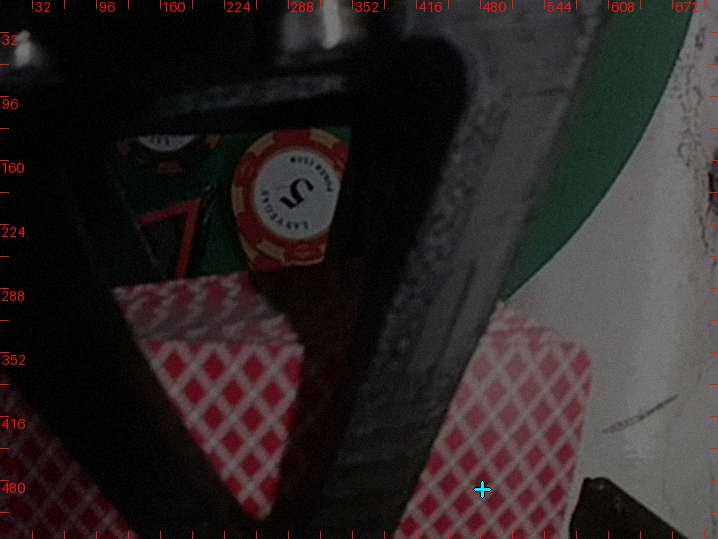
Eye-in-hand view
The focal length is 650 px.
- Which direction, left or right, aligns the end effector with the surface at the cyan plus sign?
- Right.
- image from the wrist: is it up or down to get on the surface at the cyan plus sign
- Up.
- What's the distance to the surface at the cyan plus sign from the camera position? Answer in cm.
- 6.6 cm.
